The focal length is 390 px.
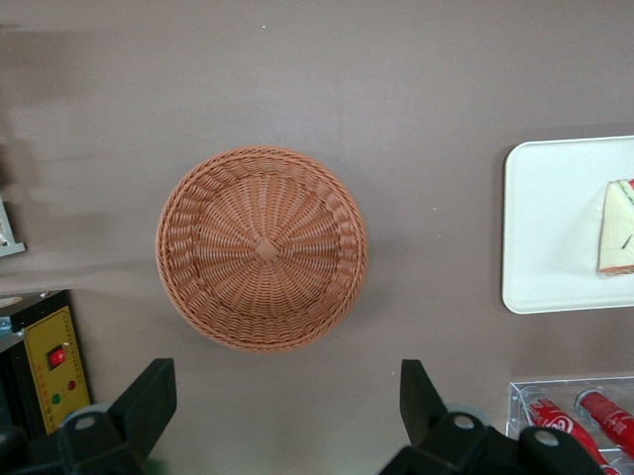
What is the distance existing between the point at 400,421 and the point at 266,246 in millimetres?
373

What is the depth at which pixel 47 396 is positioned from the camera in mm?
520

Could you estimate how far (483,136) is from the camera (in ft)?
1.845

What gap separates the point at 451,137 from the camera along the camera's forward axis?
0.562 m

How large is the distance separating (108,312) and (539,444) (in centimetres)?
64.4

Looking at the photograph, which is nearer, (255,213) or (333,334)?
(255,213)

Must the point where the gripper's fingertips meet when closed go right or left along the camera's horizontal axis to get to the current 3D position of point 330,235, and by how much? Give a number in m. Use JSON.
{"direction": "right", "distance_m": 0.028}

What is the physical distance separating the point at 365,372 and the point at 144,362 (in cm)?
36.0

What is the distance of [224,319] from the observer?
574mm

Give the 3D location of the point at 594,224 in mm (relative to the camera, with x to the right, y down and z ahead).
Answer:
(423, -29, 586)

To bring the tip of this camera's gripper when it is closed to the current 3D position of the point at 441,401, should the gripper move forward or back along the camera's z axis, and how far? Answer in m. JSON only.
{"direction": "back", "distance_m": 0.046}

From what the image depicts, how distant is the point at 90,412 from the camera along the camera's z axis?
0.364 ft

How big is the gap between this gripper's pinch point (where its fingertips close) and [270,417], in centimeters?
53.9

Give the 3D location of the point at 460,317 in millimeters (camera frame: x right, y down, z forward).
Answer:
(225, 119, 614)

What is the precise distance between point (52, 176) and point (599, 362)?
911 mm

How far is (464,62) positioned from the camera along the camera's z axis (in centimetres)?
54.4

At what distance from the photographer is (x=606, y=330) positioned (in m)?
0.621

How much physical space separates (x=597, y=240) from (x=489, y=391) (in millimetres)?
295

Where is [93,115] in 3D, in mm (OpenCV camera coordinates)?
(-325, -184, 549)

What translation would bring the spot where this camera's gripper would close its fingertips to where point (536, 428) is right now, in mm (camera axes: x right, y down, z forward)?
(70, -3, -62)

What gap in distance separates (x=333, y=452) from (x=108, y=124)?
24.96 inches

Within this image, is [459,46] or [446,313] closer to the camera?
[459,46]

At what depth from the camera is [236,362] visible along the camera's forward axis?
62.2 cm

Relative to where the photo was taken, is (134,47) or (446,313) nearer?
(134,47)

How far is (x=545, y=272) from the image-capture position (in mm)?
599
